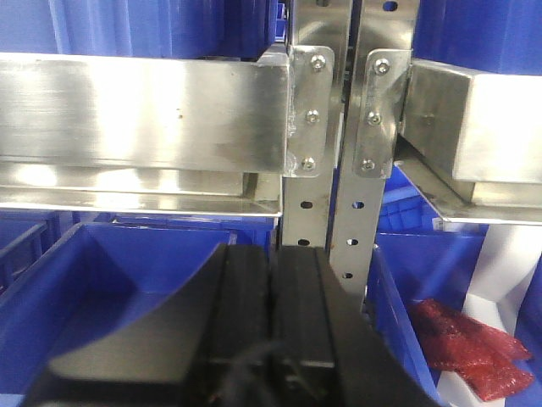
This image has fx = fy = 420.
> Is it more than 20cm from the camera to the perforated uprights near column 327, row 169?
yes
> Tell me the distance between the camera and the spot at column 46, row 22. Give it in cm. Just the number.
25.5
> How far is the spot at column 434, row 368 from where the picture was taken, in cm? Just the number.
78.6
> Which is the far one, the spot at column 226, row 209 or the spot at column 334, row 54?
spot at column 334, row 54
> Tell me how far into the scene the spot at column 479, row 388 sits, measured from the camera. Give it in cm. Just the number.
71.8
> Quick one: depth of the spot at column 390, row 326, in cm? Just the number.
70.6
